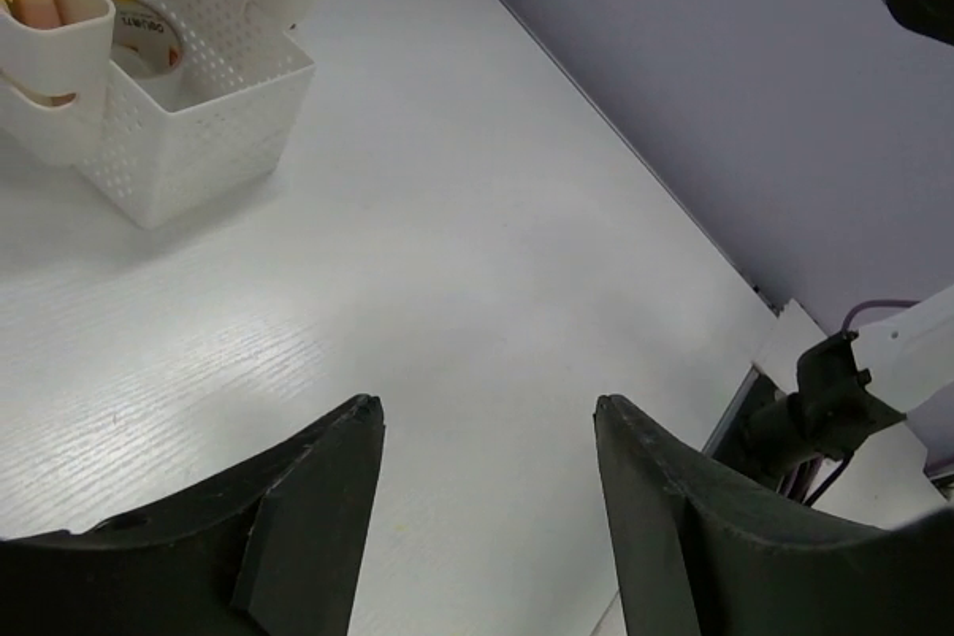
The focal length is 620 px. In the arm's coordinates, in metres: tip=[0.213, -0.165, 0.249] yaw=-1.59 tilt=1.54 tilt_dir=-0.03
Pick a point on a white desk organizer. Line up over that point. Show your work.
White desk organizer: pixel (230, 2)
Going straight down, the gripper lands at: (260, 614)
Error right in the picture ≈ -0.122 m
Error up in the picture ≈ 0.337 m
Picture right, in the arm's axes = (cos(yaw), sin(yaw)) = (cos(-1.59), sin(-1.59)) = (-0.019, -1.000)
Picture up, in the arm's axes = (-sin(yaw), cos(yaw)) = (1.000, -0.019)
Move = error right · picture right + error up · picture up = -0.122 · (-0.019, -1.000) + 0.337 · (1.000, -0.019) = (0.339, 0.116) m
New position = tip + move = (0.213, -0.165) + (0.339, 0.116) = (0.552, -0.049) m
Length of the move = √(0.339² + 0.116²) = 0.358 m
Already lined up (within 0.02 m)? 0.358 ≥ 0.02, so no
